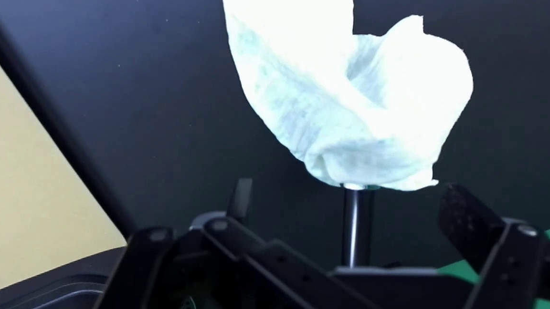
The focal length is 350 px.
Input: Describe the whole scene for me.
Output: A bunched-up white piece, like a cloth or wipe, sits near the top over a dark surface, with a shiny rod just below it. Black gripper parts run along the bottom edge. There's a plain tan area on the left and some green in the lower right corner.
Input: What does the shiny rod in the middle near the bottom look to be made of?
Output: Polished metal
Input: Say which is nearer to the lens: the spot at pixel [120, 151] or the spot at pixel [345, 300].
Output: spot at pixel [345, 300]
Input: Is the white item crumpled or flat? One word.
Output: Crumpled
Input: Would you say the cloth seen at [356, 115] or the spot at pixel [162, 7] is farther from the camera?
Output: spot at pixel [162, 7]
